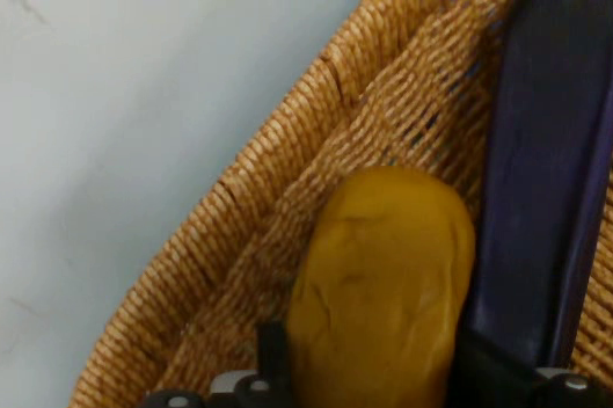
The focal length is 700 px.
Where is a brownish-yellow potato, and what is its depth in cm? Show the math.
Position in the image: (384, 279)
Endpoints: (292, 297), (456, 329)
Size in the image = sqrt((456 - 292)**2 + (329 - 297)**2) = 167 px
Physical size ~ 4.1 cm
Distance = focal length * physical size / size in the image = 700 * 4.1 / 167 = 17.2 cm
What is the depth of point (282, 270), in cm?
22.4
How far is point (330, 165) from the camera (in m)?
0.223
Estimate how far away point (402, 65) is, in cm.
22.3
